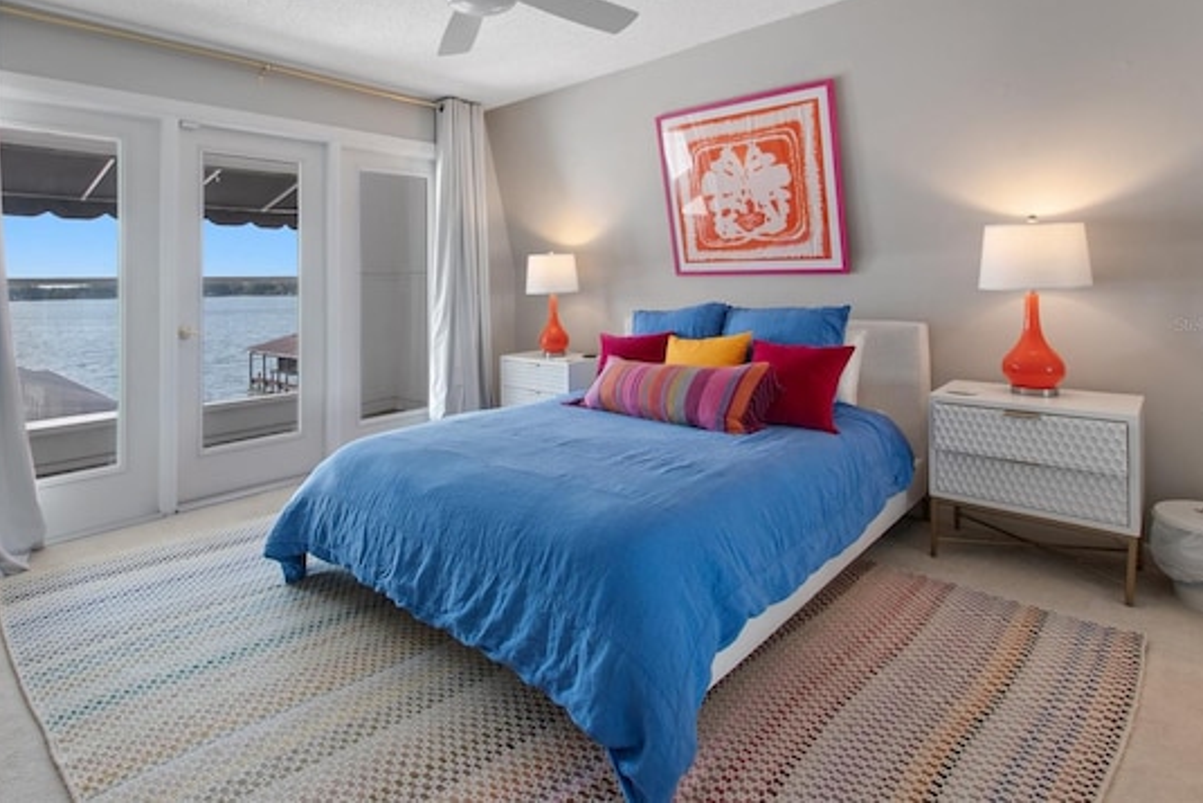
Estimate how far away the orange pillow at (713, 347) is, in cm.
304.1
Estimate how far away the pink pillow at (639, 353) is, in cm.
339.1
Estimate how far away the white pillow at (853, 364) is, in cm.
302.9
